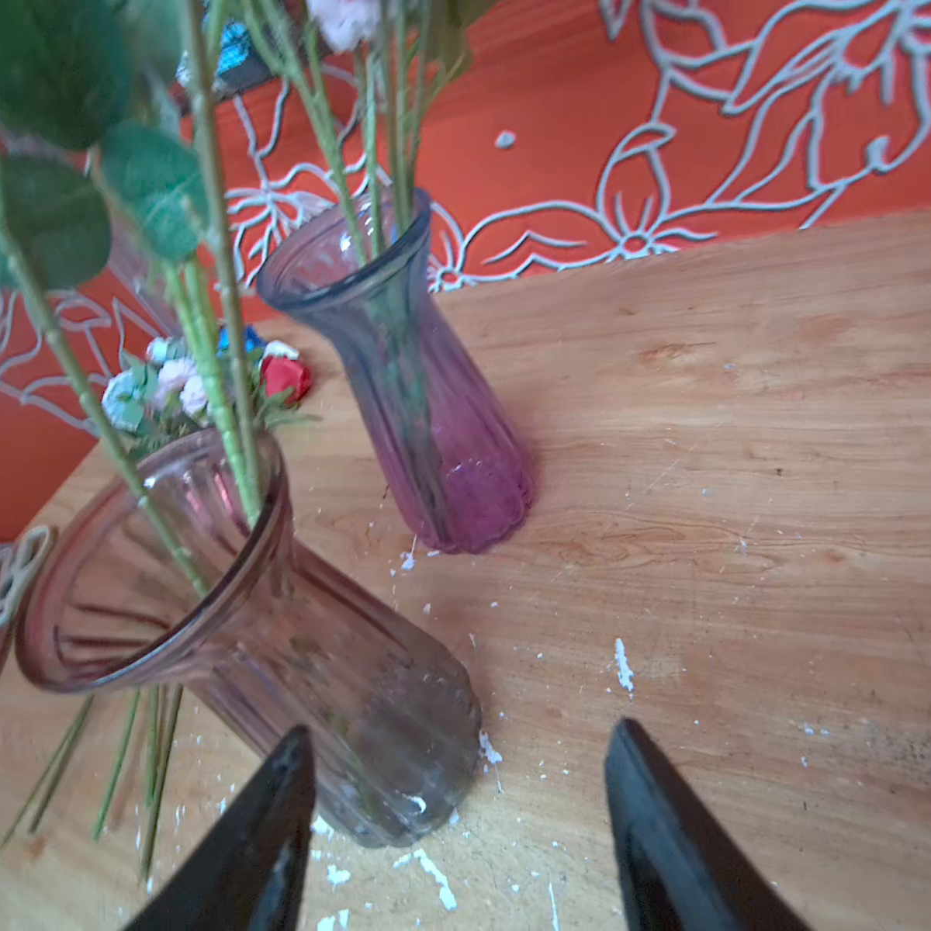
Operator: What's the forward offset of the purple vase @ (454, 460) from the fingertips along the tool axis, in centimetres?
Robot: 24.4 centimetres along the approach axis.
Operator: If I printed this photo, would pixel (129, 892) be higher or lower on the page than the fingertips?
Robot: In the photo, pixel (129, 892) appears lower than the fingertips.
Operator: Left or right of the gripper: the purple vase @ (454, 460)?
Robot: Left, no doubt.
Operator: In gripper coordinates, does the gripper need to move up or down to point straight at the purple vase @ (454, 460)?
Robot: It's down.
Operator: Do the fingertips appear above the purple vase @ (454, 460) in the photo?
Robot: No.
